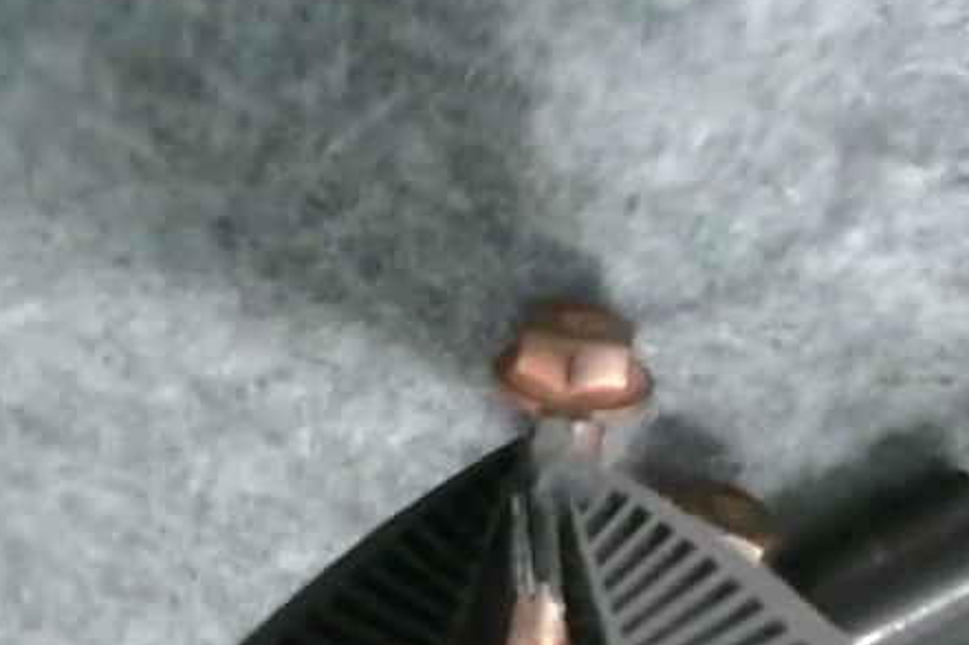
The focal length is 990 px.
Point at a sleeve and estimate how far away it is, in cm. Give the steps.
Location: (908, 553)
Endpoints: (866, 494), (936, 626)
Span in pixels = √((936 − 866)² + (626 − 494)²) = 149 px
Actual span ≈ 2.0 cm
Depth = focal length × actual span / span in pixels = 990 × 2.0 / 149 = 13.3 cm
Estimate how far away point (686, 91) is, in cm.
12.4
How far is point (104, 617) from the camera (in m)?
0.140
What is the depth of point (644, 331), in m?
0.133
